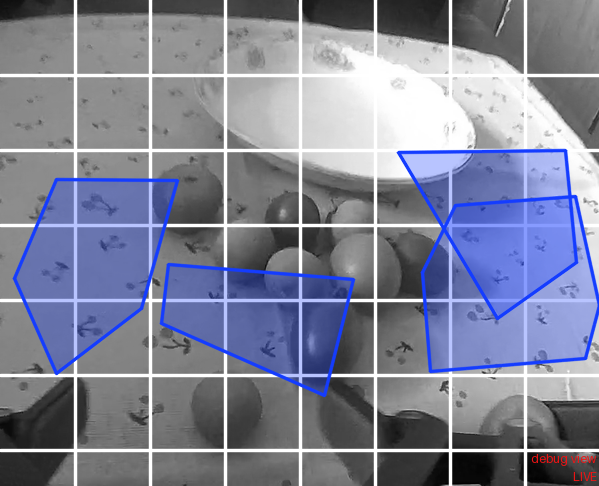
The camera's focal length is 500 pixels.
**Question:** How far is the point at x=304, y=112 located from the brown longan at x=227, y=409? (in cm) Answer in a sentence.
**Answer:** A straight line from the point at x=304, y=112 to the brown longan at x=227, y=409 would be 23.0 cm long.

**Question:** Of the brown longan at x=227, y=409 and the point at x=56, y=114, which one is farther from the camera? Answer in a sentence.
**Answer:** Of the pair the point at x=56, y=114 and the brown longan at x=227, y=409, the one farther out is the point at x=56, y=114.

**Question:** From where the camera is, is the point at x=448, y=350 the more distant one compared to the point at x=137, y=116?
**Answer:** No.

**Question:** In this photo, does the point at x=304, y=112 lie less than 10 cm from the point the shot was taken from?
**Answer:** No.

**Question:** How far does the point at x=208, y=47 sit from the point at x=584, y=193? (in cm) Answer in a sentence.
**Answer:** The distance from the point at x=584, y=193 to the point at x=208, y=47 is 33.5 cm.

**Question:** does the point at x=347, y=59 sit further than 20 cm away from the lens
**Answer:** Yes.

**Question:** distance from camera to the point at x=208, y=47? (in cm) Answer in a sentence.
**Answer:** From the lens, the point at x=208, y=47 is about 40.4 cm away.

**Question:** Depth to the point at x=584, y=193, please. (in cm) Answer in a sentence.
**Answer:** In camera coordinates, the point at x=584, y=193 has a depth of 36.0 cm.

